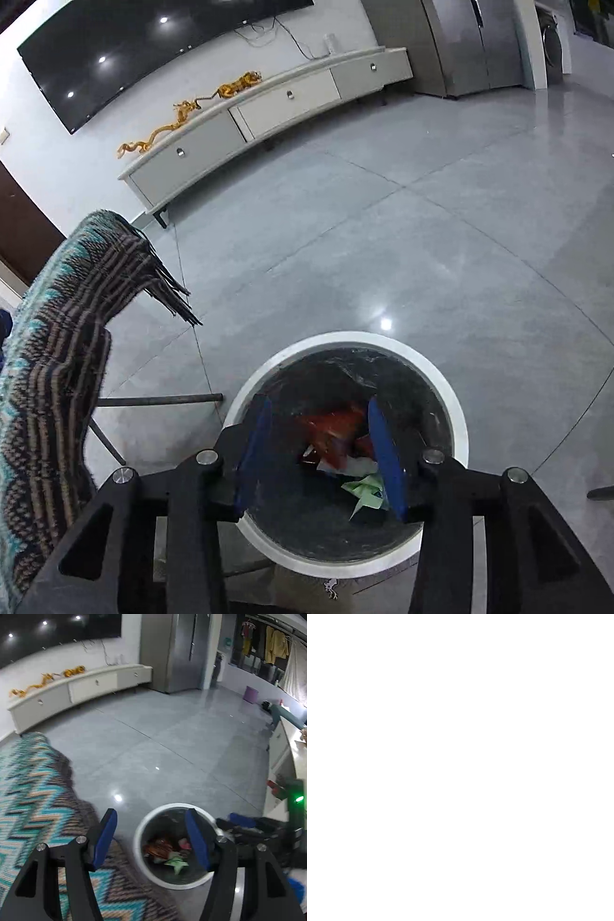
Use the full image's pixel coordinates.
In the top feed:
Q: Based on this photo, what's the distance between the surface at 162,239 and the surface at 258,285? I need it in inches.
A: Just about 33.9in.
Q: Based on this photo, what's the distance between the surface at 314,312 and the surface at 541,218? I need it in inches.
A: Just about 28.2in.
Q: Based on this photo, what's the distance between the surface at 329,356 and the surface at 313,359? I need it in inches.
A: Just about 0.7in.
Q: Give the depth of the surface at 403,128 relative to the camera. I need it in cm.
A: Close to 117.6cm.
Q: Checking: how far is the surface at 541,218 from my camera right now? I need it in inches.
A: 23.8in, roughly.
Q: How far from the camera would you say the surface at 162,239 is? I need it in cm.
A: The surface at 162,239 sits about 136.3cm away.
